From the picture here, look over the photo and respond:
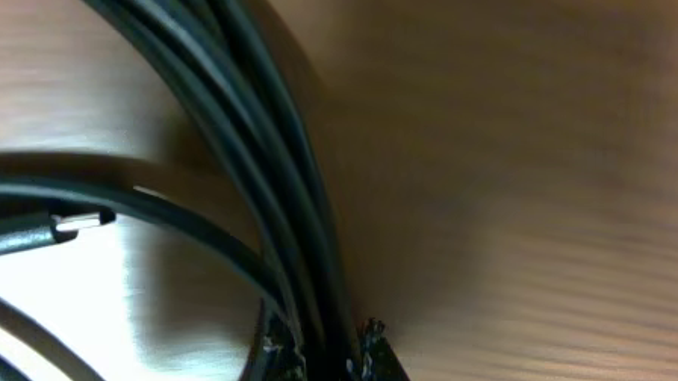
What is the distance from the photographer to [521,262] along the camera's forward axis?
0.101 meters

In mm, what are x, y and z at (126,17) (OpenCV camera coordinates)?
(-33, -27, 76)

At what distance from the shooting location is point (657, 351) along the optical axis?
113 mm

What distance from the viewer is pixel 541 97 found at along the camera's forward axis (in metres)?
0.092

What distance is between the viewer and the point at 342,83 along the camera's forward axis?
3.37 inches

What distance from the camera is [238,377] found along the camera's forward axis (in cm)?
9.7

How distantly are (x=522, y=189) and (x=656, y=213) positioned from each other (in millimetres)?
31

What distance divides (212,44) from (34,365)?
6.8 centimetres

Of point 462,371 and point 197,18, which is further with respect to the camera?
point 462,371

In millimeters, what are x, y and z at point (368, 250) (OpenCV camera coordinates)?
(6, 12, 94)

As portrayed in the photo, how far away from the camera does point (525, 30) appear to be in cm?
8.9

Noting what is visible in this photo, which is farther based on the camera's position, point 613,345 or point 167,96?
point 613,345

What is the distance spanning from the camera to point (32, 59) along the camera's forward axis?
0.250 feet

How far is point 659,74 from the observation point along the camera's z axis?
0.312ft

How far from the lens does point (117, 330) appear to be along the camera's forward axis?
90mm

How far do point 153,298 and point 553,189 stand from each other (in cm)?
8.0

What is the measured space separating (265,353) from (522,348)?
0.055 m

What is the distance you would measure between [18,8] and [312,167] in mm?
52

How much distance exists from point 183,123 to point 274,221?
0.075ft

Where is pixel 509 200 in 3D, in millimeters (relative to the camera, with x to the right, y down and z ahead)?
(33, 2, 97)
